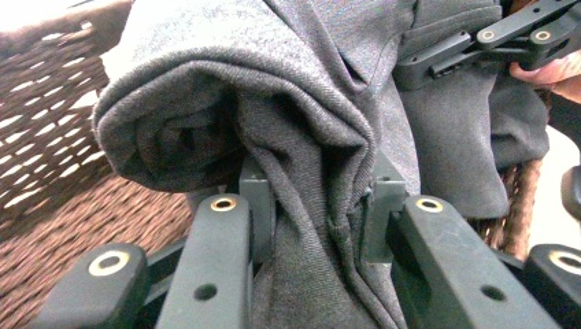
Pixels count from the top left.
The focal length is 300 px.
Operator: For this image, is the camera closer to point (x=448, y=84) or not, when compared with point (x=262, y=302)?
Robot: nope
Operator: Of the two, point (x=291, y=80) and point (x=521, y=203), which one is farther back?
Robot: point (x=521, y=203)
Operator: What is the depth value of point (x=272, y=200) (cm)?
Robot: 8.4 centimeters
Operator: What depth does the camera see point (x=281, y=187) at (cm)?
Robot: 8.3 centimeters
